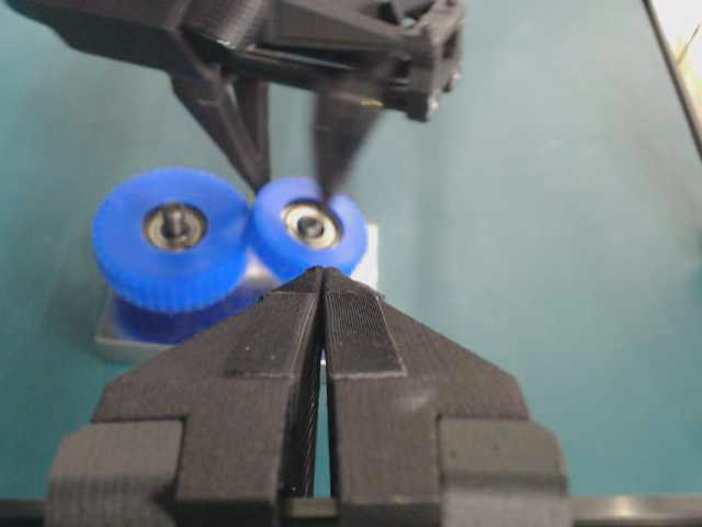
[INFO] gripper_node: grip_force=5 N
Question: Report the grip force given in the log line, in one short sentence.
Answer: The logged grip force is 5 N.

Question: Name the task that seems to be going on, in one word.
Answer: Assembly

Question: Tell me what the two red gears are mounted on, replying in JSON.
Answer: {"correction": "The two gears are blue, not red.", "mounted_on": "a pale grey base"}

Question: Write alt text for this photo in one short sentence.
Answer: Dark robot grippers work near a pair of blue gears on a teal surface.

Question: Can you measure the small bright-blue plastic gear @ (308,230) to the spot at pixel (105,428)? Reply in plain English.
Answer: Around 10.5 in.

